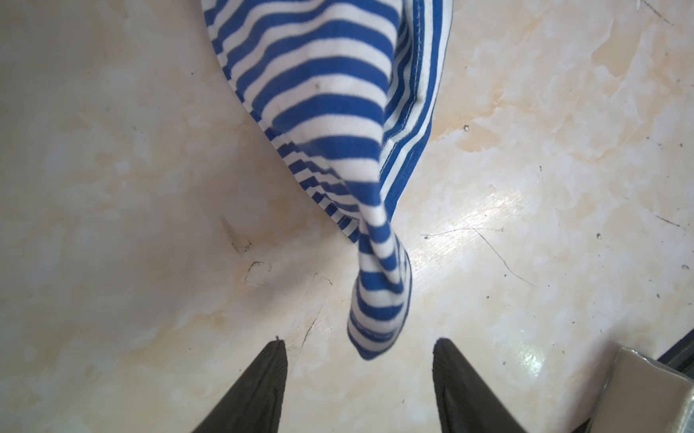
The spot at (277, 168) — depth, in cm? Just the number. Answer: 14.0
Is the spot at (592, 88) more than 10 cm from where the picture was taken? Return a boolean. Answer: true
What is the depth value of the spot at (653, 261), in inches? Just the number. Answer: 7.5
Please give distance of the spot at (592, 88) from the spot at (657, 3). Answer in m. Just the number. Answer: 0.069
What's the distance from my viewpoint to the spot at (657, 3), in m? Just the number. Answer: 0.162
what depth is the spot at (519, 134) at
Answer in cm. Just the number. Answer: 15.9
